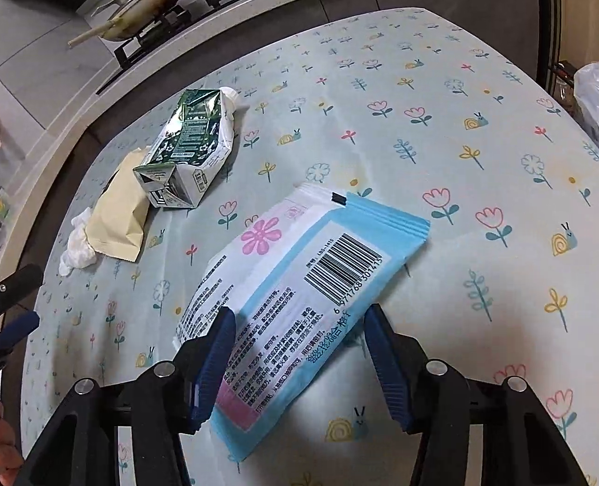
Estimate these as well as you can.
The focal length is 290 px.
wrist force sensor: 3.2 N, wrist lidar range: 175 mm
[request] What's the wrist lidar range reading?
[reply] 175 mm
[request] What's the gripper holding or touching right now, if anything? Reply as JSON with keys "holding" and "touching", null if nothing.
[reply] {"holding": null, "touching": null}
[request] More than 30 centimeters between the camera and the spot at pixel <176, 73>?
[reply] Yep
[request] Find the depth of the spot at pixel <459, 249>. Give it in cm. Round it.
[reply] About 12 centimeters
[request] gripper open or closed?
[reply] Open
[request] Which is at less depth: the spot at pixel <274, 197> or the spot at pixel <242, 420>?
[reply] The spot at pixel <242, 420>
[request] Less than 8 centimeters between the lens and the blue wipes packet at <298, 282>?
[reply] Nope
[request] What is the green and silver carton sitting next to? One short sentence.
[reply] It's on the table next to a beige packet.
